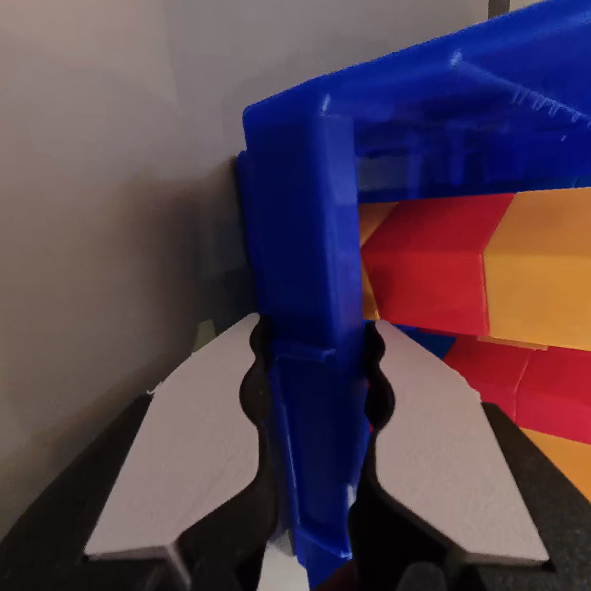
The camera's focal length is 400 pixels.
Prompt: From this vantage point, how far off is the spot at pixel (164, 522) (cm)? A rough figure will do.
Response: 6

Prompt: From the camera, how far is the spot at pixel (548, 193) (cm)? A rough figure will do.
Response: 11

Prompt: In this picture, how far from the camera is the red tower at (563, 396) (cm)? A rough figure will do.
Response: 12

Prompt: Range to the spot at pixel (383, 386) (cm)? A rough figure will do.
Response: 9

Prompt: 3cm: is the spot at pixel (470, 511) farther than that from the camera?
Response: yes

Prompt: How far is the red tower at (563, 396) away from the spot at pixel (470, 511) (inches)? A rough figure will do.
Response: 3

